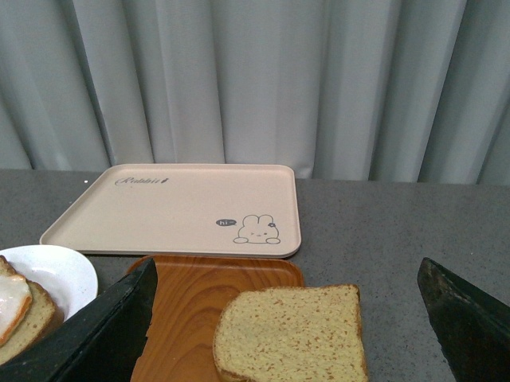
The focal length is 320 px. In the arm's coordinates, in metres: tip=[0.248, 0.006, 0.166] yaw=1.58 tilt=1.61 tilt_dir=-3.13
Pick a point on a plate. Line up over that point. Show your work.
Plate: pixel (62, 270)
Going straight down, the gripper lands: below the image
Offset right in the image ≈ -0.252 m
Offset up in the image ≈ 0.217 m
Image right, in the arm's axes = (cos(yaw), sin(yaw)) = (cos(1.58), sin(1.58)) = (-0.009, 1.000)
Image up, in the arm's axes = (-sin(yaw), cos(yaw)) = (-1.000, -0.009)
Move = offset right × image right + offset up × image up = -0.252 × (-0.009, 1.000) + 0.217 × (-1.000, -0.009) = (-0.215, -0.254) m
Target = tip + move = (0.248, 0.006) + (-0.215, -0.254) = (0.033, -0.248) m
Distance to move = √((-0.215)² + (-0.254)²) = 0.333 m
Lined up before the move (within 0.02 m)? 0.333 ≥ 0.02, so no
